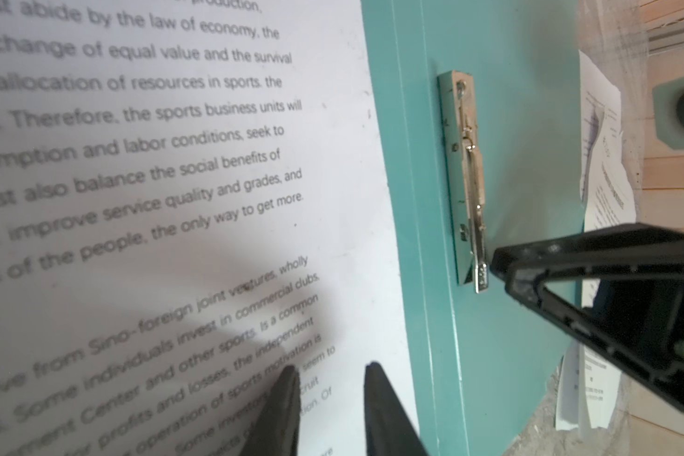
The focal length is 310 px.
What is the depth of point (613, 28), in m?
0.375
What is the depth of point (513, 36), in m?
0.186
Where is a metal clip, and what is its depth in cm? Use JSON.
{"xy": [455, 83], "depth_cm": 13.9}
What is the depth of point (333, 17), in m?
0.103
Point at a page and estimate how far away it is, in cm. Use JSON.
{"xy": [145, 232], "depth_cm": 7.2}
